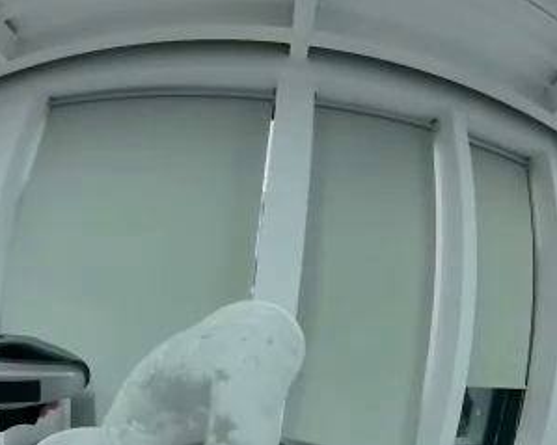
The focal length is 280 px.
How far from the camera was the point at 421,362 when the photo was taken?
4.268 ft

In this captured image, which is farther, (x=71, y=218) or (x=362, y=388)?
(x=71, y=218)

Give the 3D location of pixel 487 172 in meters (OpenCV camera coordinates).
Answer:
(1.369, -0.396, 1.711)

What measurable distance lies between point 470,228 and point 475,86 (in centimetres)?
88.2

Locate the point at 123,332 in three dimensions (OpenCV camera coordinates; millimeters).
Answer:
(-785, 523, 1223)

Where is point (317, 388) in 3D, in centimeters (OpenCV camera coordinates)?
(20.6, 80.1, 121.9)

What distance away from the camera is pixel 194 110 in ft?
5.385

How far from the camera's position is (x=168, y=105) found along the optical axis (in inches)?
64.87

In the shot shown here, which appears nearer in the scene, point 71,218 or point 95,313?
point 95,313

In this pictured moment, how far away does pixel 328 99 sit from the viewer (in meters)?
1.709

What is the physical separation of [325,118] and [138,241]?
124.5 centimetres

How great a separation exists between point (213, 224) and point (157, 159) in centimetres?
51.0

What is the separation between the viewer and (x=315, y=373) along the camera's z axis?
48.88 inches

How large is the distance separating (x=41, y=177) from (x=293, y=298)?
1673 mm

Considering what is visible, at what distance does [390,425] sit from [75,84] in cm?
276.4

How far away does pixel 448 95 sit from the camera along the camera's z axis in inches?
63.44

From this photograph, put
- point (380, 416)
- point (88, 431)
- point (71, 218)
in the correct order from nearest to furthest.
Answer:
point (88, 431) → point (380, 416) → point (71, 218)

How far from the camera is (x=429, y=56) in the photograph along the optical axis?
4.748 ft

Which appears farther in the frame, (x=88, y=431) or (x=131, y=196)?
(x=131, y=196)

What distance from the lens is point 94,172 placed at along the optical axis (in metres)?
1.485

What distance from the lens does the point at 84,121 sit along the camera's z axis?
1.594 meters

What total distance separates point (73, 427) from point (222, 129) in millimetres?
1864

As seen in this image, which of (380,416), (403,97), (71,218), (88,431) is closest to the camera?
(88,431)
